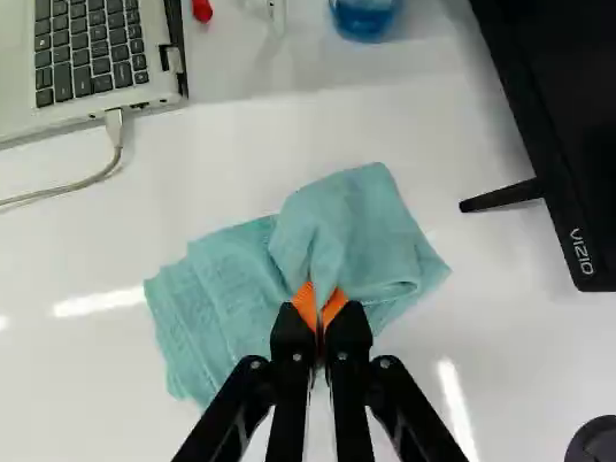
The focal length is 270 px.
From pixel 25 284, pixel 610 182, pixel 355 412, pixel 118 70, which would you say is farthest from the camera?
pixel 118 70

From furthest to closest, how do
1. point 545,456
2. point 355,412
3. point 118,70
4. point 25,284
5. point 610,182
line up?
point 118,70 → point 25,284 → point 545,456 → point 610,182 → point 355,412

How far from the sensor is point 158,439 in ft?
0.653

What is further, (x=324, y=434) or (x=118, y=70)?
(x=118, y=70)

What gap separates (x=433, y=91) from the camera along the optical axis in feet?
0.901

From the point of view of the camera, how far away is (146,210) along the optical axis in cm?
24.3

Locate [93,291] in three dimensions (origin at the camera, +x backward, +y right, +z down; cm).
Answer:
(-22.6, -17.5, 5.0)

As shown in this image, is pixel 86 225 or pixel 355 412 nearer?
pixel 355 412

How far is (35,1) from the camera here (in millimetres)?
280

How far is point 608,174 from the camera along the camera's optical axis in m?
0.159

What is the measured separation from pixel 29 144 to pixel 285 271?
0.269m

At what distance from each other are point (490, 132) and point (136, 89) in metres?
0.332

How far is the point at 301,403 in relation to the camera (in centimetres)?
10.3

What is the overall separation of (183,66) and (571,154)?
316mm

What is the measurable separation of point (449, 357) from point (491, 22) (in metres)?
0.279

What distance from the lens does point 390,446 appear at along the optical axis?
7.79 inches

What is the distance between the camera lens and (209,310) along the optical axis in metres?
0.198

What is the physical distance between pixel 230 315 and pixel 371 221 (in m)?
0.122

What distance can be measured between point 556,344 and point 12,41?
0.570m

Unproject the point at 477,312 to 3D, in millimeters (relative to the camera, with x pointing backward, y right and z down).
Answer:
(-223, 143, 69)

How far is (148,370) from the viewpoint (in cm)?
21.1

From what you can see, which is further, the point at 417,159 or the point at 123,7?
the point at 123,7

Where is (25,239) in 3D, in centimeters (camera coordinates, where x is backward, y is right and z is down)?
(-23.7, -24.0, 0.8)
